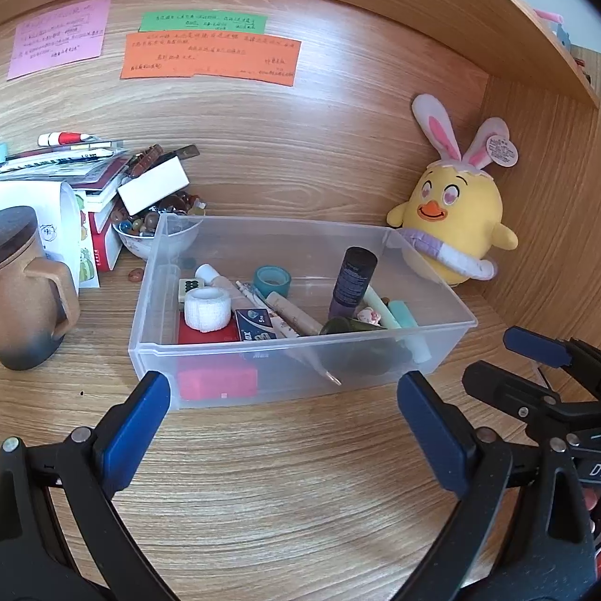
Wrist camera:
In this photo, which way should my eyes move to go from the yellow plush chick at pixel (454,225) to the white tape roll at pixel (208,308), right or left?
Left.

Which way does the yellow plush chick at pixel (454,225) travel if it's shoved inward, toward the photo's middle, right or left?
Left.

